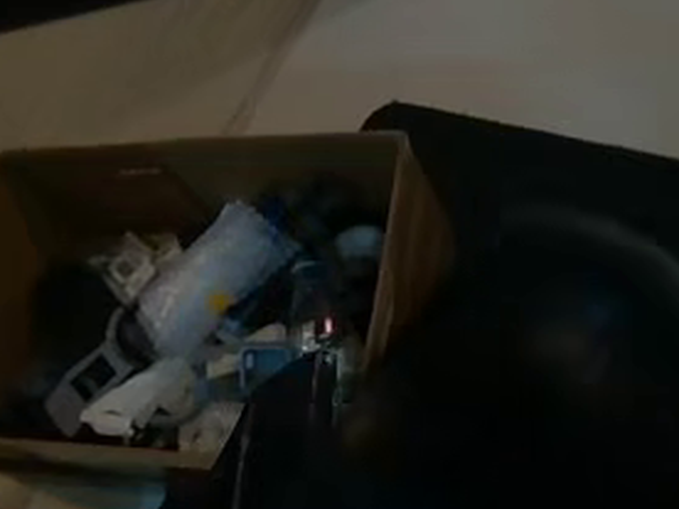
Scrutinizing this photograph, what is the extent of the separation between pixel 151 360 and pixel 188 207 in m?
0.151

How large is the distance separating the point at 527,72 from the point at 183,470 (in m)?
0.467

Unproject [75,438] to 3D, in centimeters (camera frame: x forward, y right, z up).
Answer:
(80.6, -21.4, -14.8)

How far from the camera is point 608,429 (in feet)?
0.274

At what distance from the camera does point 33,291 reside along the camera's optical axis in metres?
0.922

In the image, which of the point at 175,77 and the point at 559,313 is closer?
the point at 559,313

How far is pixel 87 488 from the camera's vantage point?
86.4 centimetres

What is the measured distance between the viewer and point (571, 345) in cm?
8.3

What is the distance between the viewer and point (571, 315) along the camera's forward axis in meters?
0.082

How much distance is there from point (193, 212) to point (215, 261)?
4.86 inches

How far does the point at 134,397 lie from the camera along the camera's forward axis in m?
0.783

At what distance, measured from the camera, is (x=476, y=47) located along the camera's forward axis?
93.5 cm

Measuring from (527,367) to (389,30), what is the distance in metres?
0.929

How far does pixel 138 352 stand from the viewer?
0.806 m

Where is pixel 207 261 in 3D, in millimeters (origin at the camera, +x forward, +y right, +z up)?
(785, -105, -6)

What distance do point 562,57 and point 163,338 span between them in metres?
0.435

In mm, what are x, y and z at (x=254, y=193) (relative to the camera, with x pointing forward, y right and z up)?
(841, -73, 52)

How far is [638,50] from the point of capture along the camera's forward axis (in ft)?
2.856

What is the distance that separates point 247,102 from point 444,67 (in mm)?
209
